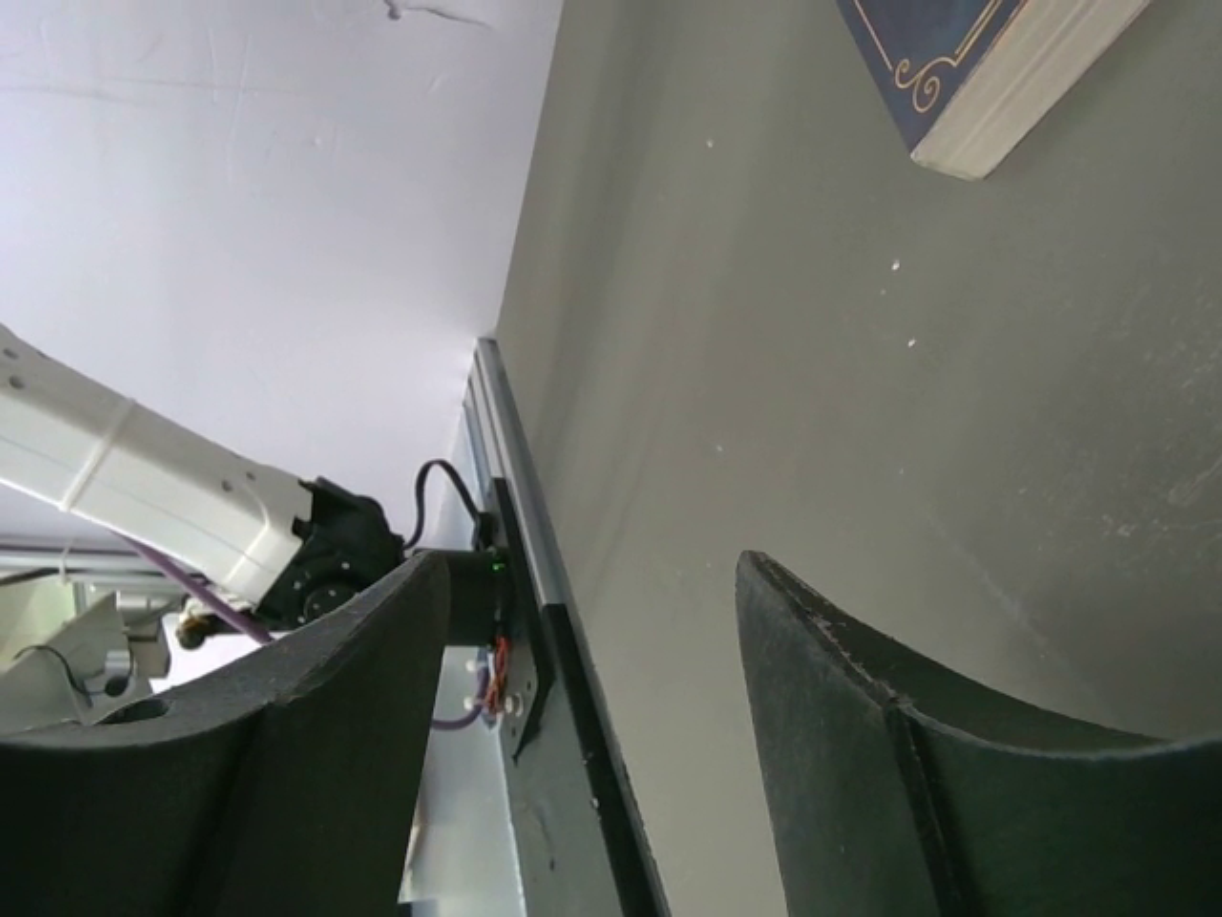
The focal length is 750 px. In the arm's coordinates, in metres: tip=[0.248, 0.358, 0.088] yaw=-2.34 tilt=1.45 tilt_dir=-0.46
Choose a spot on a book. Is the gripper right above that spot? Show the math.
Book: pixel (969, 71)
Where the gripper would land: (889, 593)
Offset right in the image: about 0.068 m
Offset up in the image: about 0.082 m
Image right, in the arm's axes = (cos(yaw), sin(yaw)) = (cos(-2.34), sin(-2.34)) = (-0.696, -0.718)
Image up, in the arm's axes = (-sin(yaw), cos(yaw)) = (0.718, -0.696)
Move = offset right * image right + offset up * image up = 0.068 * (-0.696, -0.718) + 0.082 * (0.718, -0.696) = (0.012, -0.106) m
New position = tip + move = (0.248, 0.358) + (0.012, -0.106) = (0.260, 0.252) m
Length of the move = sqrt(0.012^2 + (-0.106)^2) = 0.107 m
Lined up (within 0.02 m)? 0.107 >= 0.02, so no
